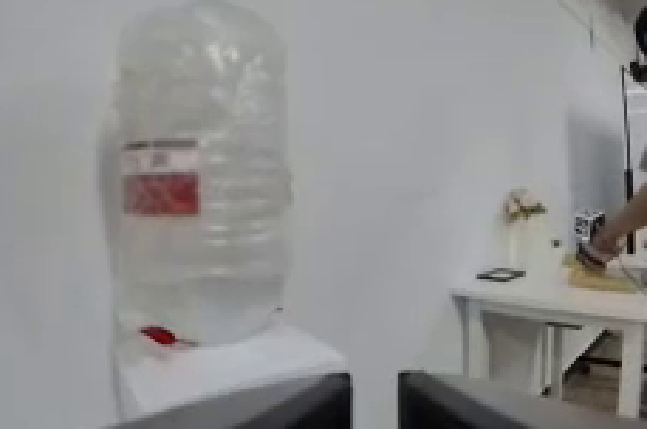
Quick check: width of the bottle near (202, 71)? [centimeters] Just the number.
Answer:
23.4
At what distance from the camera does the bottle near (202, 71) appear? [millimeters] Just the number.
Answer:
521
